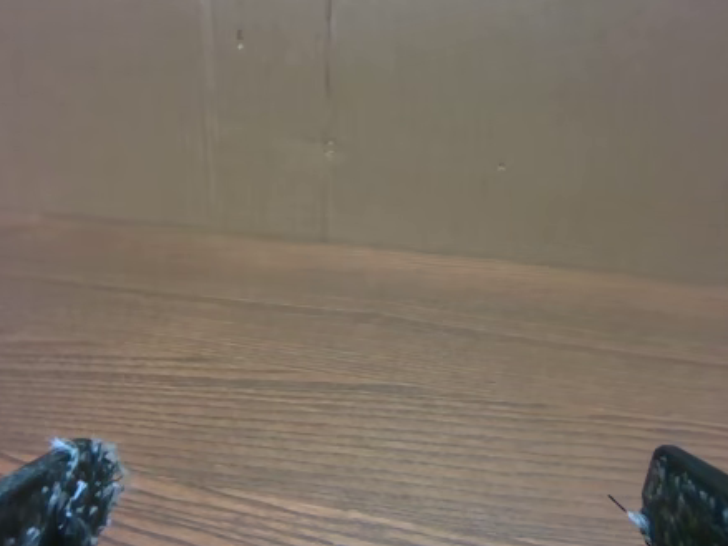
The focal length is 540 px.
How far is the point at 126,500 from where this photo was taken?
1.015ft

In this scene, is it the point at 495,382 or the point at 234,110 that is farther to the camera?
the point at 234,110

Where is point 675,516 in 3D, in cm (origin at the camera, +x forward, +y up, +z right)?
(8.3, -3.9, 5.0)

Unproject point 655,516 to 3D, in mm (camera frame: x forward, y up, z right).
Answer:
(89, -42, 50)

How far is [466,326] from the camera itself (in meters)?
0.488

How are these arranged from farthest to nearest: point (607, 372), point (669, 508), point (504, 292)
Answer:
point (504, 292)
point (607, 372)
point (669, 508)

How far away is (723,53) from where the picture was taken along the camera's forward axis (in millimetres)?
494

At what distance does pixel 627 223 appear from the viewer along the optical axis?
22.67 inches

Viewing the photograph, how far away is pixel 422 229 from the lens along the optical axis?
2.055ft

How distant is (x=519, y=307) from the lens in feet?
1.702

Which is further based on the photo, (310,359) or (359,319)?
(359,319)

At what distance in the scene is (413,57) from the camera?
554 mm

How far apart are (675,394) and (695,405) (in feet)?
0.052

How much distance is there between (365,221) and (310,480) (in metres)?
0.365

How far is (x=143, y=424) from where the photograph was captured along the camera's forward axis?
0.367 m

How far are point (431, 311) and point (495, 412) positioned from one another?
147 millimetres

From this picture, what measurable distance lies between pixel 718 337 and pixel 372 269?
13.44 inches

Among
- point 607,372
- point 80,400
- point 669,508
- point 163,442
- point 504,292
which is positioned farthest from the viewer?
point 504,292

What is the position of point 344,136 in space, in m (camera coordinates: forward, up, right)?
(0.602, 0.152, -0.021)

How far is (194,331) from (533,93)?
15.87 inches

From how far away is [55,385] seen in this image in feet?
1.313

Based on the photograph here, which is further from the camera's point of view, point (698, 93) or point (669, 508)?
point (698, 93)

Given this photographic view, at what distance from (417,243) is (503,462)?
33.5 cm
